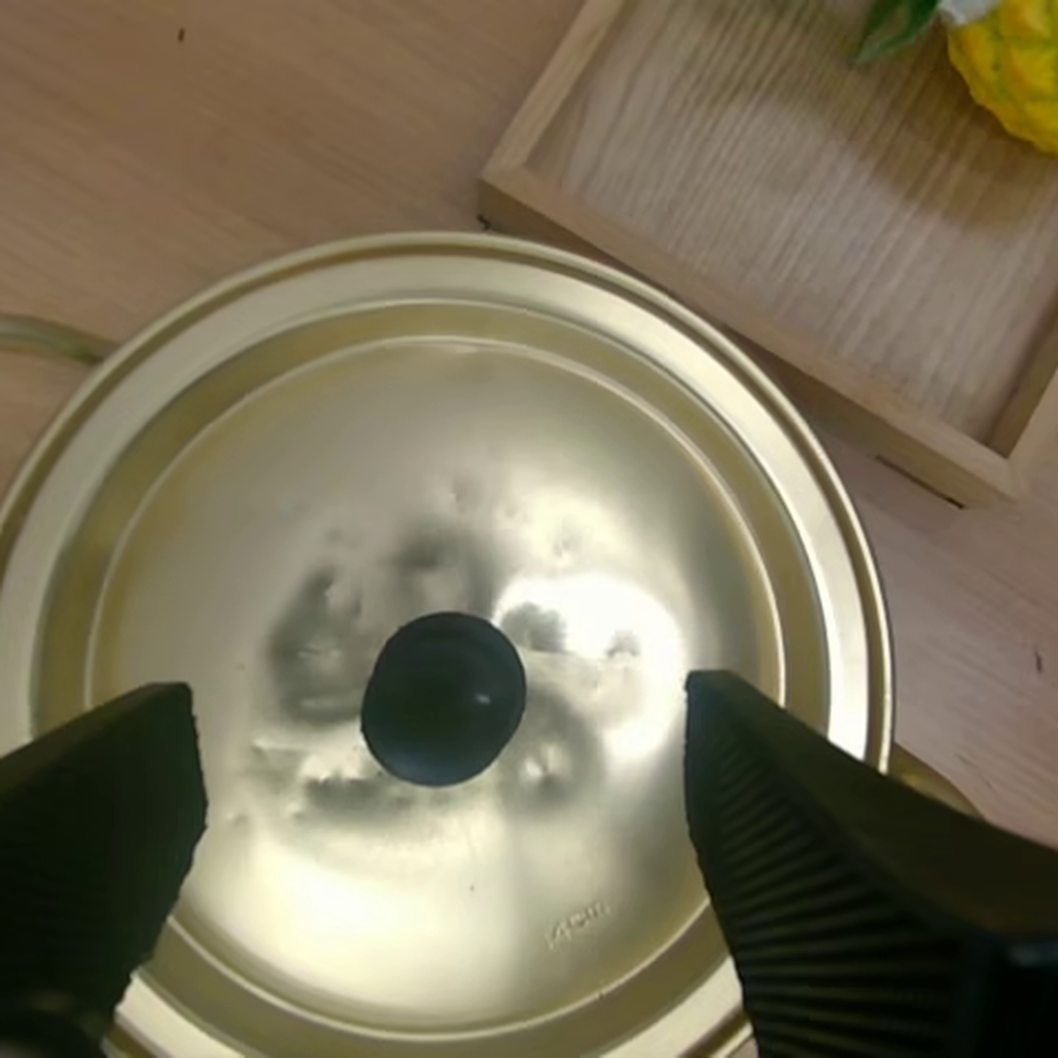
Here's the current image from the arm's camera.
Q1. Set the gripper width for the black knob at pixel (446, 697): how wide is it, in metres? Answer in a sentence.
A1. Width-wise, the black knob at pixel (446, 697) comes in at 0.026 metres.

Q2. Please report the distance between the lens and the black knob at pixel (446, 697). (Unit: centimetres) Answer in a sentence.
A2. Looking through the camera, the black knob at pixel (446, 697) is about 14.2 centimetres away.

